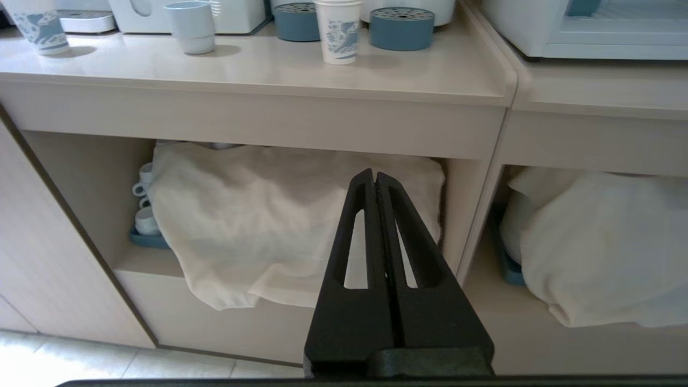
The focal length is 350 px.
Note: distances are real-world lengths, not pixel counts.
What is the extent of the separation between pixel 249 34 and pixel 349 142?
364mm

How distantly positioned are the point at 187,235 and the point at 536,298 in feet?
2.725

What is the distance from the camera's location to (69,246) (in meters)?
0.806

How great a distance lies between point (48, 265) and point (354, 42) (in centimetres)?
91.3

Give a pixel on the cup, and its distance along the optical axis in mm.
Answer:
[338,30], 535 mm

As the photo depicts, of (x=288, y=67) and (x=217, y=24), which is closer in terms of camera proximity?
(x=288, y=67)

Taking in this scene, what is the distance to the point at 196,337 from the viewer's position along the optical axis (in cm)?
103.0

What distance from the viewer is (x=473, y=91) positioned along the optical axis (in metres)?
0.484

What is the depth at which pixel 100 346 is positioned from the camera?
1124mm

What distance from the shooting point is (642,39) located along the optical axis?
0.538 meters

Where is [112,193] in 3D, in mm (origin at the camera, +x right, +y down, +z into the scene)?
(-566, -4, 849)

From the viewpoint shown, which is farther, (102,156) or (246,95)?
(102,156)

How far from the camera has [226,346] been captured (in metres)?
1.040

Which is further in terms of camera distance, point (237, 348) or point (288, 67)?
point (237, 348)

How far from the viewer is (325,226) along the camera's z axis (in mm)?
780

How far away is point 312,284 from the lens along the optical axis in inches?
32.04

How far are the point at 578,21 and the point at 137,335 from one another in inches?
51.23

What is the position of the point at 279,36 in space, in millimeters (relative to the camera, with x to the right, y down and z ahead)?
(-131, -313, 695)
